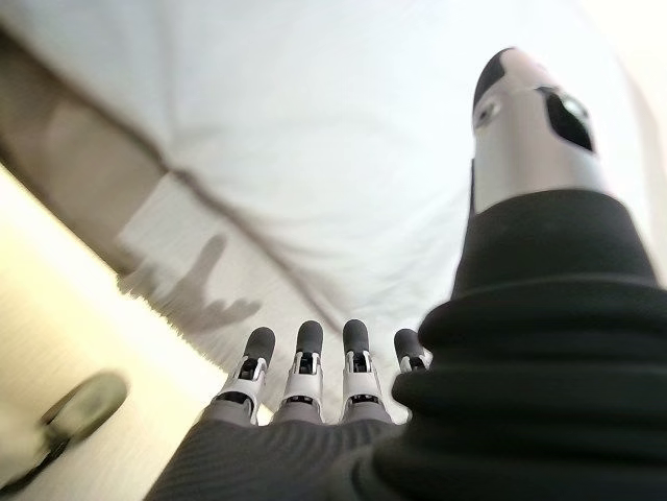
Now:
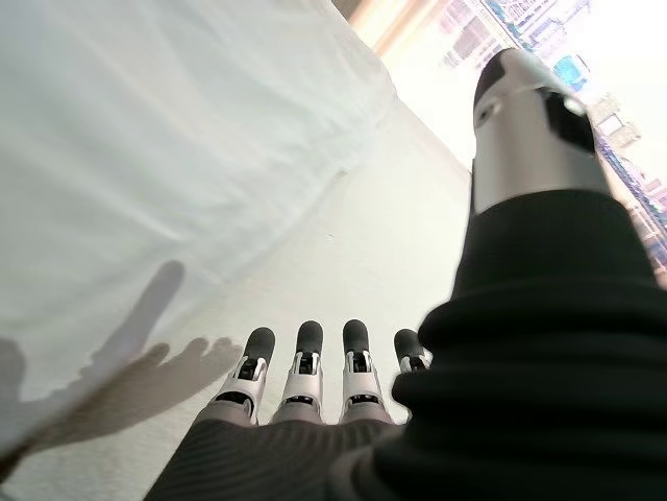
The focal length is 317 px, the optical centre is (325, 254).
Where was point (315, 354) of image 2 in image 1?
on the gripper
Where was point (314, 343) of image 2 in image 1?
on the gripper
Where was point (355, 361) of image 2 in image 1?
on the gripper
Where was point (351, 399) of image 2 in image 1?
on the gripper
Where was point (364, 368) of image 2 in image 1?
on the gripper
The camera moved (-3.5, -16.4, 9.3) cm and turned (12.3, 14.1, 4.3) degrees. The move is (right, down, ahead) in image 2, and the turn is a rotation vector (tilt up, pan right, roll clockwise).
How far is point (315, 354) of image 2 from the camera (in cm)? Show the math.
Same point in image 1: it moves with the camera, so can't triangulate
Depth ≈ 13.2 cm
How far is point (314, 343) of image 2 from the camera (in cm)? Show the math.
Same point in image 1: it moves with the camera, so can't triangulate
Depth ≈ 13.8 cm
